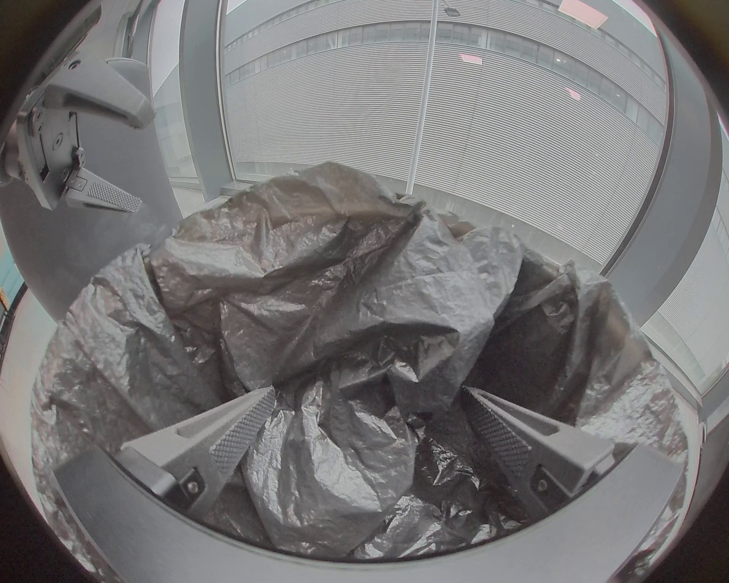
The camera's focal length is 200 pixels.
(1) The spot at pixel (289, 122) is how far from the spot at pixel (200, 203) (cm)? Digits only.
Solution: 58.0
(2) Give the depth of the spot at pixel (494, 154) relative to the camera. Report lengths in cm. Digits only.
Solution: 32.2
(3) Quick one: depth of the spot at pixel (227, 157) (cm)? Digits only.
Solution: 64.8
